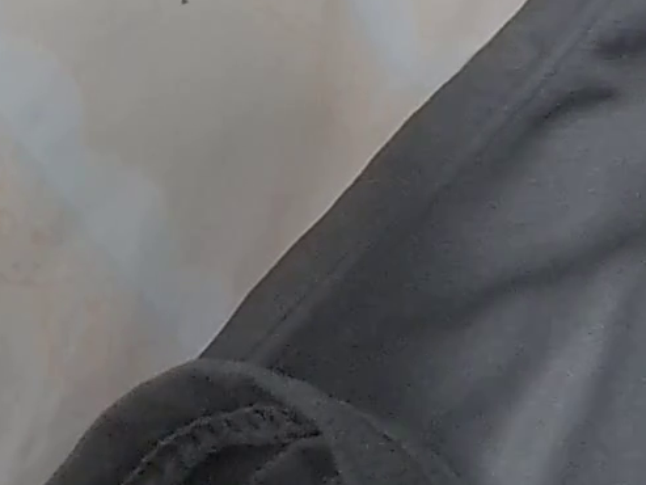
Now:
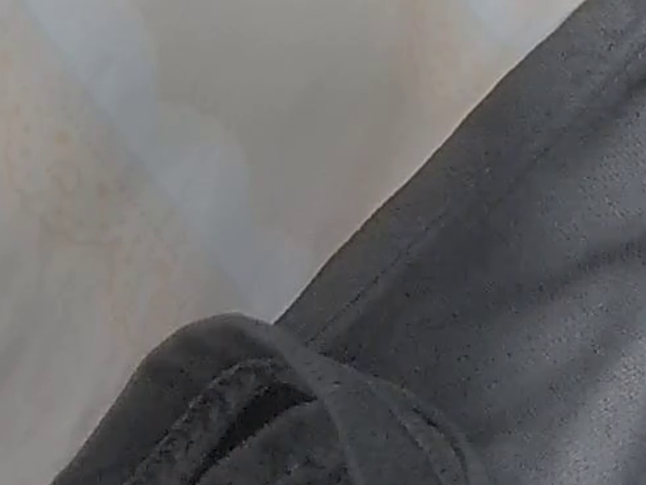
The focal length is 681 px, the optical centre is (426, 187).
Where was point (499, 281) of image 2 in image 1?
[412, 308]
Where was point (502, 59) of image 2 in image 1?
[412, 99]
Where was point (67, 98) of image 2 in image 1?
[1, 150]
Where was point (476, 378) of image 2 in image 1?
[392, 400]
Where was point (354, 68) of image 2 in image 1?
[269, 114]
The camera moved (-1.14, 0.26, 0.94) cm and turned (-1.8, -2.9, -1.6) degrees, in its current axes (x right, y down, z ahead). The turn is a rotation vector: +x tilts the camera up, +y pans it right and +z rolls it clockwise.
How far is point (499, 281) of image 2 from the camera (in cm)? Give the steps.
Match in image 1: (412, 308)
Lens distortion: small
Corrected for the turn = (412, 308) rotated by (1.8, 2.9, 1.6) degrees = (443, 286)
Parallax in x = 443 - 499 = -56 px
Pixels from centre = 443 - 426 = 17 px
Depth = (focal length * move right - pixels from centre * move ahead) / parallax = (681 * (-1.14) - 17 * 0.94) / (-56) = (-776.34 - 15.98) / (-56) = -792.32 / (-56) = 14.1 cm
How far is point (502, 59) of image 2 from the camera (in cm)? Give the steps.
Match in image 1: (412, 99)
Lens distortion: small
Corrected for the turn = (412, 99) rotated by (1.8, 2.9, 1.6) degrees = (449, 77)
Parallax in x = 449 - 502 = -53 px
Pixels from centre = 449 - 426 = 23 px
Depth = (focal length * move right - pixels from centre * move ahead) / parallax = (681 * (-1.14) - 23 * 0.94) / (-53) = (-776.34 - 21.62) / (-53) = -797.96 / (-53) = 15.1 cm
